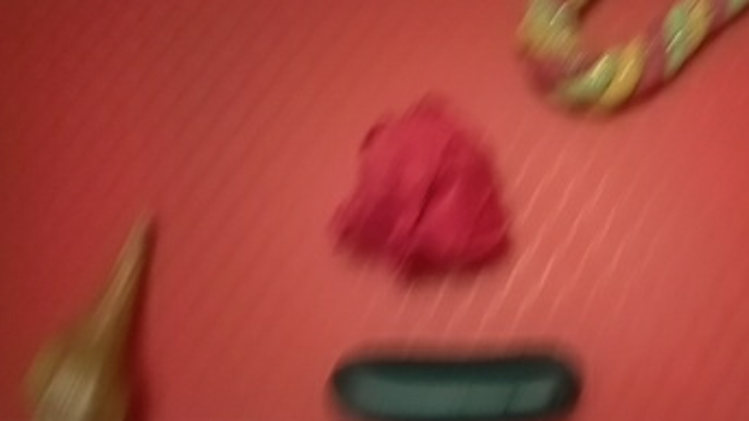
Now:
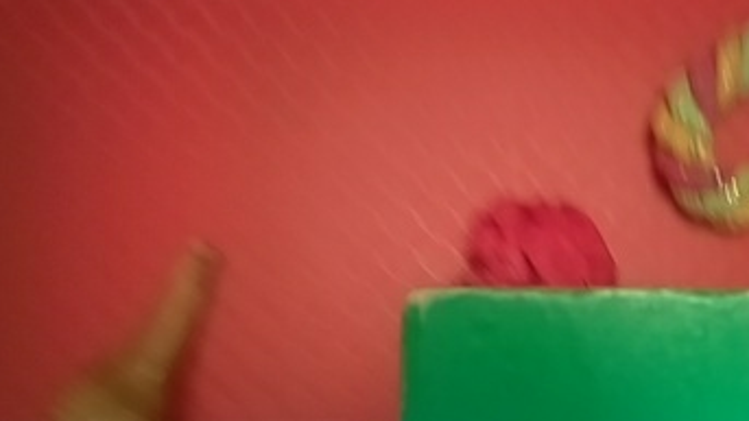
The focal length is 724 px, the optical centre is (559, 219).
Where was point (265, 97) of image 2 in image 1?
[190, 82]
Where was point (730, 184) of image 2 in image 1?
[595, 71]
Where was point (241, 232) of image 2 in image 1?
[186, 195]
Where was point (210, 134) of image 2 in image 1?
[151, 121]
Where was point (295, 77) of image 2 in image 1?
[212, 61]
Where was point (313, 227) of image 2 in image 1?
[244, 179]
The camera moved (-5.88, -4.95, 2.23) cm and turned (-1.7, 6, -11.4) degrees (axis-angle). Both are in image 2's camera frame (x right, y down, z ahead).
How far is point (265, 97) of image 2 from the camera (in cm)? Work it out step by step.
In image 1: (190, 82)
Lens distortion: too large to triangulate
Depth: about 22.7 cm
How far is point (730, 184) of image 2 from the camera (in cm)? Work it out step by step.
In image 1: (595, 71)
Lens distortion: small
Without the rotation = (595, 71) rotated by (1.7, -6, 11.4) degrees = (550, 51)
Disparity in x = 550 - 730 = -180 px
Pixels from centre = 550 - 559 = -9 px
Depth = (focal length * move right - pixels from centre * move ahead) / disparity = (724 * (-5.88) - (-9) * 2.23) / (-180) = (-4257.12 - (-20.07)) / (-180) = -4237.05 / (-180) = 23.5 cm
